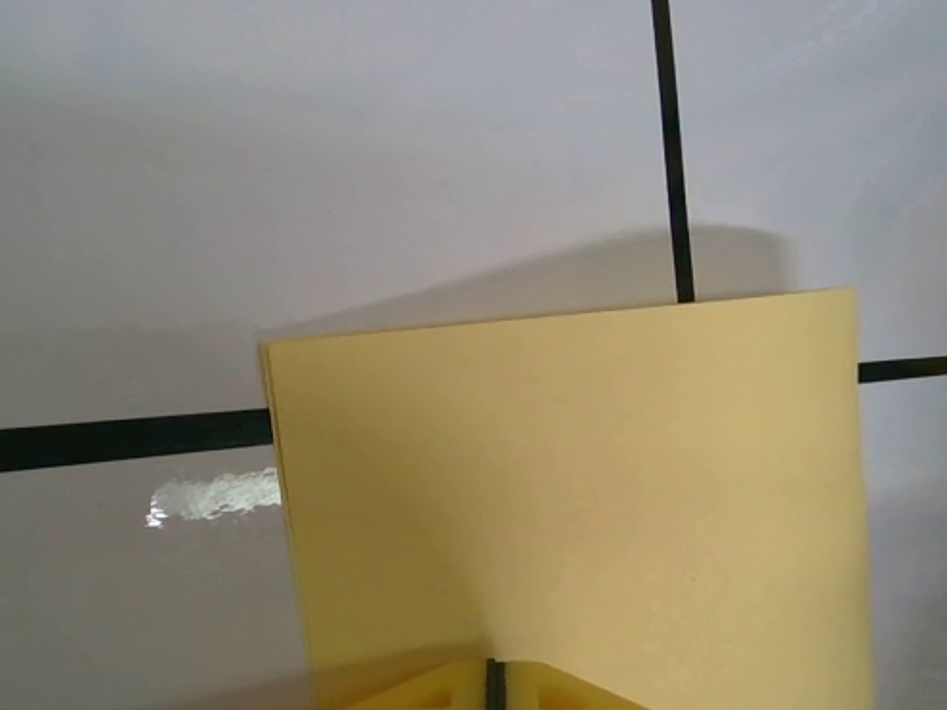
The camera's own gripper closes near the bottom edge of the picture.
> How much more forward travel do the fingers need to be level with the yellow paper sheet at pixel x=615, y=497?
About 22 mm.
> Q: in the gripper frame, how should the end effector translate to align with the yellow paper sheet?
Right 17 mm, up 16 mm.
